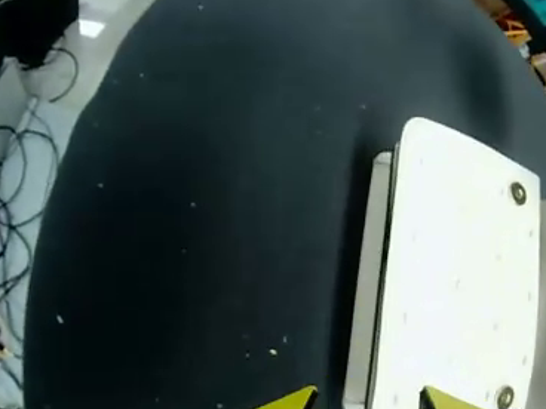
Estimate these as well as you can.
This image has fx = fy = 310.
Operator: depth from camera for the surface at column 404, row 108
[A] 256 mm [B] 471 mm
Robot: [A] 256 mm
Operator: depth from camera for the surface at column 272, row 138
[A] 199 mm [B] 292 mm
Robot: [A] 199 mm
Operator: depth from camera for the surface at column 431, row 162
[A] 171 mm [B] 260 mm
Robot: [A] 171 mm
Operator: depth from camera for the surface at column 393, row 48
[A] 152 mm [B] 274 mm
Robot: [B] 274 mm
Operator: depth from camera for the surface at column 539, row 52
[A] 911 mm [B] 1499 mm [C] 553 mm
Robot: [A] 911 mm
